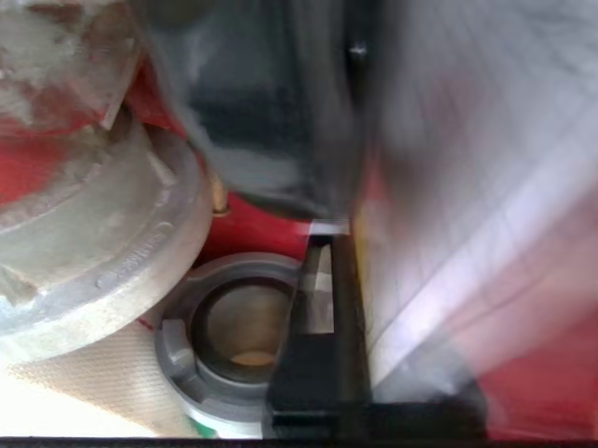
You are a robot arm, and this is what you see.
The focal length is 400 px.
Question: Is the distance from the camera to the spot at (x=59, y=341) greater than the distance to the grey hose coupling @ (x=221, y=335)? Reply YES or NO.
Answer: NO

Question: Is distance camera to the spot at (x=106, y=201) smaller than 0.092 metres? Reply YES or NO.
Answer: NO

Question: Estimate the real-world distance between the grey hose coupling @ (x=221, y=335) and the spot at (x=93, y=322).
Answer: ~0.111 metres

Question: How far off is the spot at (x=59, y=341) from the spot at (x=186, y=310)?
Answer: ~0.104 metres

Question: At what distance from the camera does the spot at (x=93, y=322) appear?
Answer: ~0.128 metres

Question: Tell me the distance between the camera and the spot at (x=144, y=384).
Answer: ~0.210 metres

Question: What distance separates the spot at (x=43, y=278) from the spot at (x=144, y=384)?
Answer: ~0.109 metres

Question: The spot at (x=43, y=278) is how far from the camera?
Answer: ~0.124 metres

